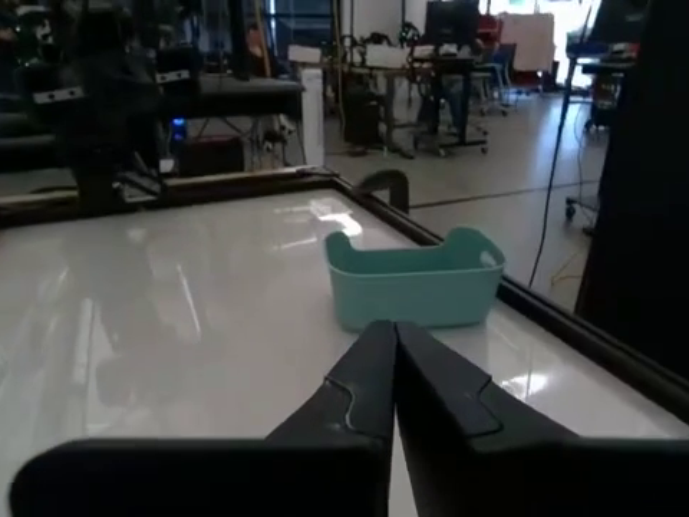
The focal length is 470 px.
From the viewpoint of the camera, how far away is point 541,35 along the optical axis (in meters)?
5.225

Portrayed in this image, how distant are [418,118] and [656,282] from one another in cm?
408.1

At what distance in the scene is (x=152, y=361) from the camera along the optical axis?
14.38 inches

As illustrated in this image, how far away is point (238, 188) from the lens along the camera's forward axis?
2.492ft

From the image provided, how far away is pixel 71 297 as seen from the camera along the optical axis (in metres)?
0.457

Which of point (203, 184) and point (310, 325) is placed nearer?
point (310, 325)

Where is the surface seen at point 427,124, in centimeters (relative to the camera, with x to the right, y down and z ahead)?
(89.9, -146.3, 507.6)

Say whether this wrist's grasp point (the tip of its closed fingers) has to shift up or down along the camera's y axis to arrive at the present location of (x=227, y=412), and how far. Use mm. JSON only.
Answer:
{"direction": "down", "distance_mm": 85}

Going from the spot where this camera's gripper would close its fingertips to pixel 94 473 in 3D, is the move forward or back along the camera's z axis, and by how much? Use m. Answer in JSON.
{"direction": "back", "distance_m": 0.074}

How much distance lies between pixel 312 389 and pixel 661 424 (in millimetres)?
234

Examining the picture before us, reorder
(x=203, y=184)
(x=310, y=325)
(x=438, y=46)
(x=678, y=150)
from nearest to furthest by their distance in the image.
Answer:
1. (x=310, y=325)
2. (x=203, y=184)
3. (x=678, y=150)
4. (x=438, y=46)

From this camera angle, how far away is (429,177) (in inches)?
157.60

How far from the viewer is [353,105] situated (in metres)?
4.878

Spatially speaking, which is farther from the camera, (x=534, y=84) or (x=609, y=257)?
(x=534, y=84)

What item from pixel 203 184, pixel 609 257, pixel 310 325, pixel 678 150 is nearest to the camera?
pixel 310 325

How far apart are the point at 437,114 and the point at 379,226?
4.549 meters

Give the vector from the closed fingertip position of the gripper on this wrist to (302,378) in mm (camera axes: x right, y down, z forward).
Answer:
(-42, 70, 237)

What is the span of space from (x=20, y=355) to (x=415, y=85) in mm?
5114

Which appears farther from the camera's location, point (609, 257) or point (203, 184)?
point (609, 257)

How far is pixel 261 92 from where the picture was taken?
3.542 ft

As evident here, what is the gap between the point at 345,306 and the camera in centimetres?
38.1

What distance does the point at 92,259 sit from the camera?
541 mm

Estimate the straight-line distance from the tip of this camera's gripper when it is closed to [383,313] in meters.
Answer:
0.267

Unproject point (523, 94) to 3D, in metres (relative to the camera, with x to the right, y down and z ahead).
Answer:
(2.204, -2.028, 5.719)

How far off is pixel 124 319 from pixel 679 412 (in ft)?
1.447

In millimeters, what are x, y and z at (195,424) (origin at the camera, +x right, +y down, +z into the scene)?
(-98, 109, 304)

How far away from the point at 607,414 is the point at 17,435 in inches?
15.23
